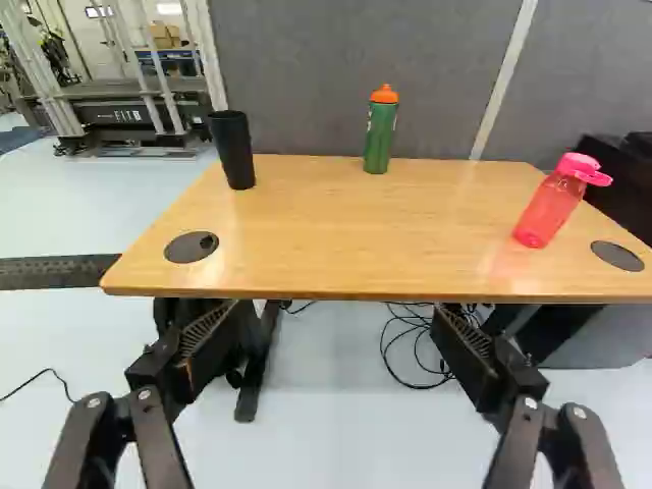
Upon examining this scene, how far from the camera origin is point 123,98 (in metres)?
2.167

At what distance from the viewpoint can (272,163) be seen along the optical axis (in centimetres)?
76.1

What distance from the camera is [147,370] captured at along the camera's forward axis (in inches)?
4.06

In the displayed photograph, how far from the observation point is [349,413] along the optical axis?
794 mm

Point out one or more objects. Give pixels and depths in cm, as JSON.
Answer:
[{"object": "wooden table", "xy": [336, 234], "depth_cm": 48.7}, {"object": "tilted-looking pink bottle", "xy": [550, 204], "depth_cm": 40.8}, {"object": "green bottle", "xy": [379, 133], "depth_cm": 64.2}, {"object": "black cup", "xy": [232, 150], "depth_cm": 53.7}]

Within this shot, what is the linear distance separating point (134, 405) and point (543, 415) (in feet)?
0.556

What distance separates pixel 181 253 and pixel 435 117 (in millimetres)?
811

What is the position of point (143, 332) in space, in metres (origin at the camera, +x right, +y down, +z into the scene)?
(-0.800, 0.327, 1.000)

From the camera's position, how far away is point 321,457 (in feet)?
2.309

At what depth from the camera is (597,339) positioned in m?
0.761

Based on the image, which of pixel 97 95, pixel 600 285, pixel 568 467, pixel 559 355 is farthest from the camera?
pixel 97 95

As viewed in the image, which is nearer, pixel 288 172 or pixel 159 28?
pixel 288 172

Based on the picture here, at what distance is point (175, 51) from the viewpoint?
412.2cm

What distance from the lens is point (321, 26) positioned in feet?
2.060

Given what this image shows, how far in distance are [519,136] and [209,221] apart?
3.222 feet

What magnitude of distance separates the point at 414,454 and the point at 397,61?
1.146m

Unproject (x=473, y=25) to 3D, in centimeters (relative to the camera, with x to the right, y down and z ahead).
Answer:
(36.4, -60.3, 62.4)

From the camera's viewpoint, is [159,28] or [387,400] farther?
[159,28]
